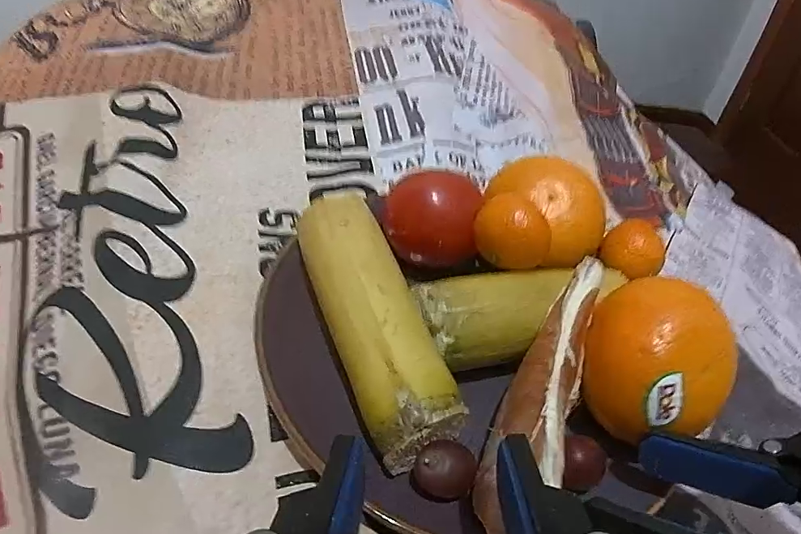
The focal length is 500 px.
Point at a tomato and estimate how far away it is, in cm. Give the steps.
Pixel: (433, 215)
Edge pixels: (425, 269), (437, 170)
Size in pixels = √((437 − 425)² + (269 − 170)²) = 100 px
Real size ≈ 4.6 cm
Depth = focal length × real size ÷ size in pixels = 500 × 4.6 ÷ 100 = 23.0 cm
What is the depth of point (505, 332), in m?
0.186
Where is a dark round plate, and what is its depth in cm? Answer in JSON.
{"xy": [304, 369], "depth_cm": 17.3}
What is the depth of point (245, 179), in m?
0.262
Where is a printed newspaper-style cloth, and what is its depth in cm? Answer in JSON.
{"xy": [109, 288], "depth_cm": 19.2}
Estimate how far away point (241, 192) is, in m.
0.255
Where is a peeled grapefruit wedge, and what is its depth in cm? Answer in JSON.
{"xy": [555, 352], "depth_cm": 15.9}
